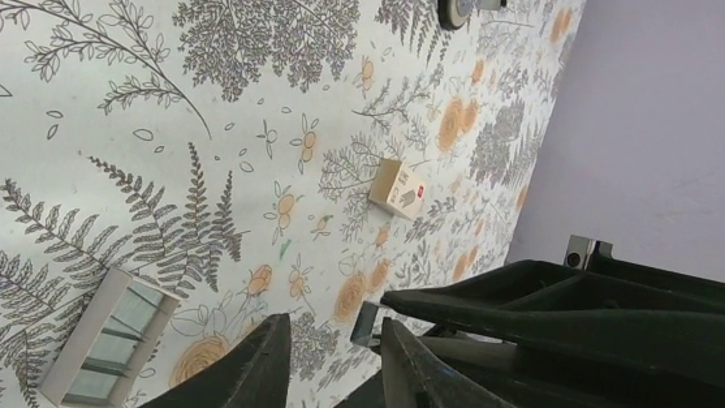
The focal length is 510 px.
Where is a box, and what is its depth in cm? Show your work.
Location: (397, 189)
Edge pixels: (391, 211), (408, 166)
Span in the image = √((408 − 391)² + (211 − 166)²) = 48 px
Actual span ≈ 3.3 cm
Distance = focal length × actual span ÷ span in the image = 510 × 3.3 ÷ 48 = 35.1 cm
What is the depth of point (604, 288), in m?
0.186
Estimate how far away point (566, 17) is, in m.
0.613
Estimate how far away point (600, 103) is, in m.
0.728
